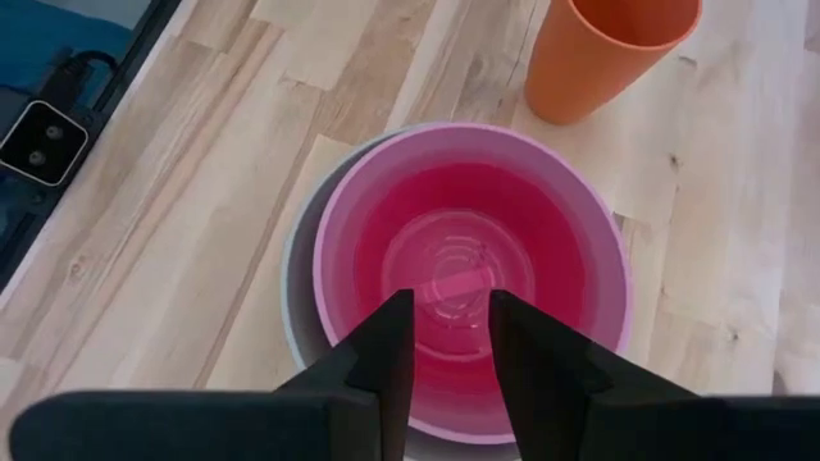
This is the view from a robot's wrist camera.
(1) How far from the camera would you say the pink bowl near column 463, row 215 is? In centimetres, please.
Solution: 26.0
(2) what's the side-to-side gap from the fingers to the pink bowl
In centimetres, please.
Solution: right: 2.1
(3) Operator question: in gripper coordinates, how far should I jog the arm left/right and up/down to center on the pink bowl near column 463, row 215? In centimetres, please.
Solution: right: 2.1; down: 2.5
